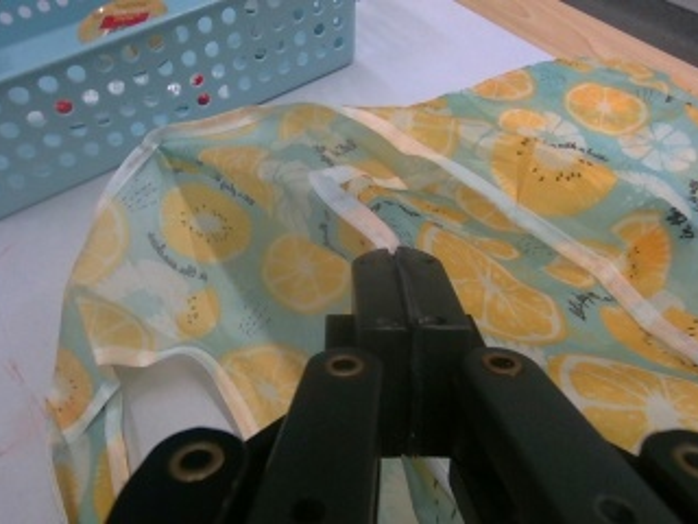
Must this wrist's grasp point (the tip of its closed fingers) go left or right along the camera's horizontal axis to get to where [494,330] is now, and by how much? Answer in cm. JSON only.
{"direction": "right", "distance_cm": 5.8}

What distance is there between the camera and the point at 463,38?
36.9 centimetres

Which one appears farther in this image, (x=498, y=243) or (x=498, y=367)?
(x=498, y=243)

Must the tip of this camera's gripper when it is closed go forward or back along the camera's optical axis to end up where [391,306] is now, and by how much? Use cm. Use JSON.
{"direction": "back", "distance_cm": 2.3}

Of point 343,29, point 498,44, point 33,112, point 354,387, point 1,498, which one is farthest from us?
point 498,44

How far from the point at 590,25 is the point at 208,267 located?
38.7 centimetres

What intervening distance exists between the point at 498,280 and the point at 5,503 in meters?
0.238

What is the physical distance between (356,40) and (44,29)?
0.859 feet

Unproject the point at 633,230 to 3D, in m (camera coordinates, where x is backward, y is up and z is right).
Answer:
(-0.248, 0.017, 0.150)

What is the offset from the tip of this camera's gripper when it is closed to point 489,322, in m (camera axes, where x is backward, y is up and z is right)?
(-0.109, -0.022, 0.056)

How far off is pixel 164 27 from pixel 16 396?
0.665 ft

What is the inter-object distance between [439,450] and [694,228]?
23.5 centimetres

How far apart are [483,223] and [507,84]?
12.0 cm

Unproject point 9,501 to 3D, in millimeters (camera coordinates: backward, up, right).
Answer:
(-197, -100, -142)

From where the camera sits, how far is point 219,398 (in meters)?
0.216

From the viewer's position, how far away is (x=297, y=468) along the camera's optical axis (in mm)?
53

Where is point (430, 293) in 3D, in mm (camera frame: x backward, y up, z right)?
(-92, -6, 16)

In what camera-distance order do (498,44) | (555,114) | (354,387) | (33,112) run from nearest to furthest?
(354,387)
(33,112)
(555,114)
(498,44)

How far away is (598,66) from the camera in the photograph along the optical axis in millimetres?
311

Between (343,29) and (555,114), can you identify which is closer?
(555,114)

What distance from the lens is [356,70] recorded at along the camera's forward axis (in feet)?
1.152

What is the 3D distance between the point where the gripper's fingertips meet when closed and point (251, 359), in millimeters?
130

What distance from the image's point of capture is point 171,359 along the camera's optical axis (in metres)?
0.227

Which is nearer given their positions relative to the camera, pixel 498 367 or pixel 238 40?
pixel 498 367

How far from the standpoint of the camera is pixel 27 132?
255 millimetres

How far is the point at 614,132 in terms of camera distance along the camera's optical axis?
11.17 inches

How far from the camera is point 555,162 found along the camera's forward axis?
0.260 metres
